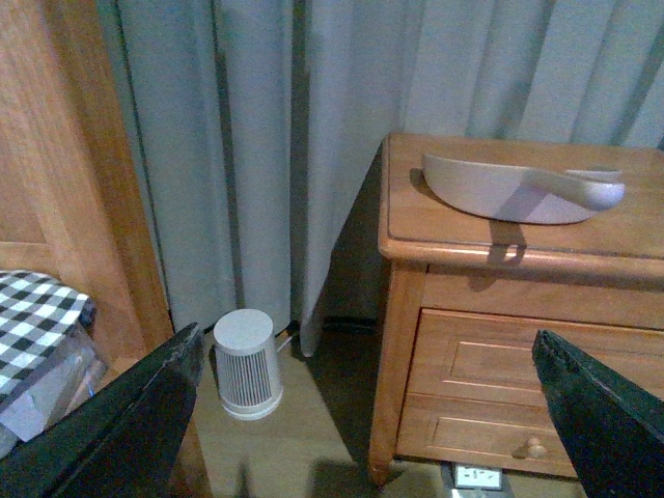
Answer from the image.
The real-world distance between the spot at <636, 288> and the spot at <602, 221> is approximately 8.9 centimeters.
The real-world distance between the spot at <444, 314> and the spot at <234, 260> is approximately 54.0 centimeters.
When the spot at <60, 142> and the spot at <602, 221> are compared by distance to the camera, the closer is the spot at <60, 142>.
